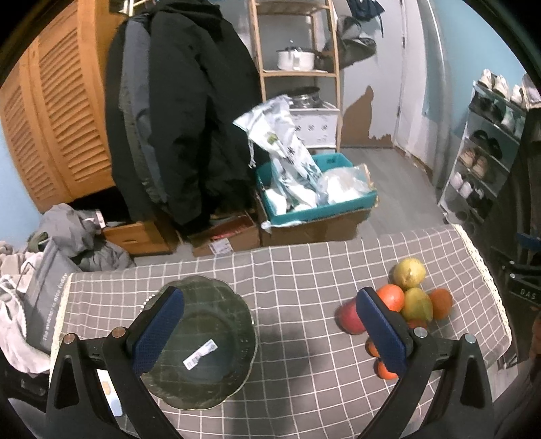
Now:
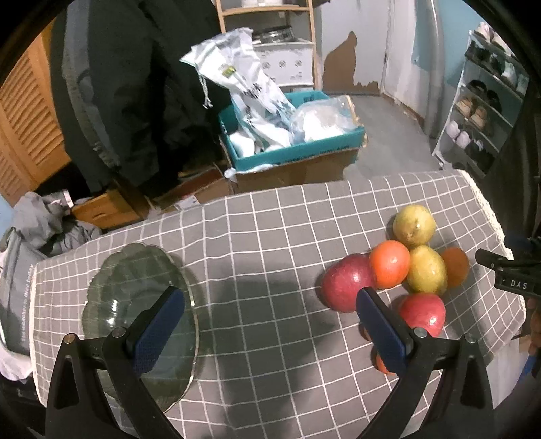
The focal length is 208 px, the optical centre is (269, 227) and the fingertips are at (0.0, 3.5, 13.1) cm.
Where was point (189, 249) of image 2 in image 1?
[240, 284]
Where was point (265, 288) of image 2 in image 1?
[300, 316]
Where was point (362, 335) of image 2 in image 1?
[369, 352]
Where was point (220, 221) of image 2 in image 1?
[266, 266]
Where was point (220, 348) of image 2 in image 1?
[266, 358]
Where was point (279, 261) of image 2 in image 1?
[309, 297]
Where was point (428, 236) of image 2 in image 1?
[418, 281]
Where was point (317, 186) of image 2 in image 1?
[338, 243]
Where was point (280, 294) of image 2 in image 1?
[309, 321]
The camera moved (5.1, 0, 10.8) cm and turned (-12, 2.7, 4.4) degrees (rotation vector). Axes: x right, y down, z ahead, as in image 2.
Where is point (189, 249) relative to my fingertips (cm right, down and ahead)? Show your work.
In image 1: (240, 284)
Lens distortion: too large to triangulate
Depth ≈ 29.6 cm
Right of the camera ≈ -12.0 cm
Down from the camera ≈ 3.3 cm
Offset = (right, down, depth) - fingertips = (-12.0, 3.3, 29.6) - (0.0, 3.5, 13.1) = (-12.0, -0.2, 16.5) cm
Would the fingertips close on that exact spot? no
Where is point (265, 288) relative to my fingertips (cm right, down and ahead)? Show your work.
In image 1: (300, 316)
Lens distortion: too large to triangulate
Depth ≈ 26.0 cm
Right of the camera ≈ -0.4 cm
Down from the camera ≈ 7.9 cm
Offset = (right, down, depth) - fingertips = (-0.4, 7.9, 26.0) - (0.0, 3.5, 13.1) = (-0.4, 4.4, 12.9) cm
Would the fingertips close on that exact spot? no
